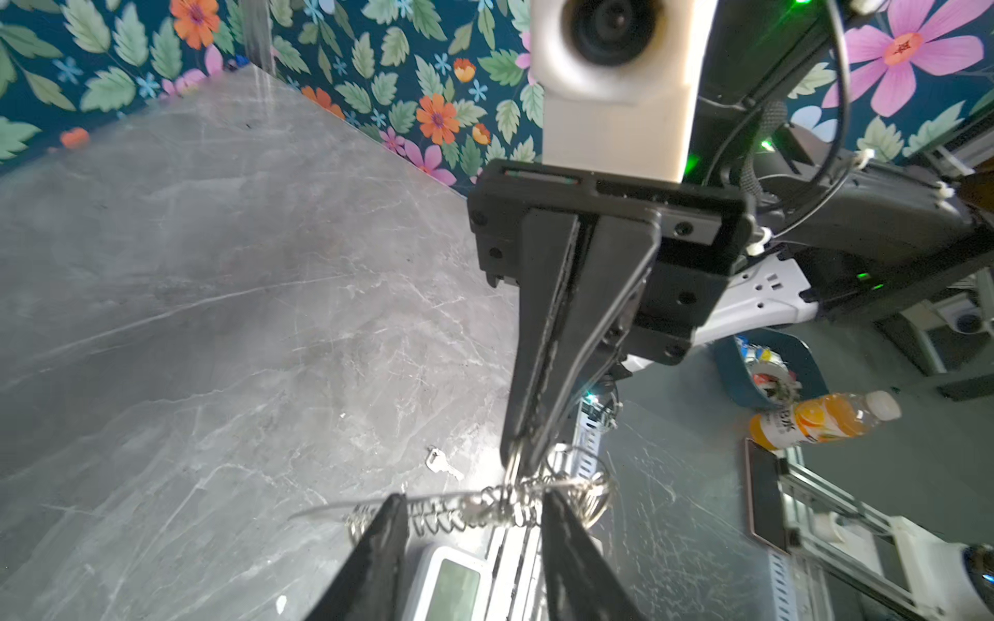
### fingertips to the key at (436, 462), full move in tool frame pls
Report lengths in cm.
4.8 cm to the left, 27.3 cm down and 26.0 cm forward

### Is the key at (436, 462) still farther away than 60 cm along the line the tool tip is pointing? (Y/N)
N

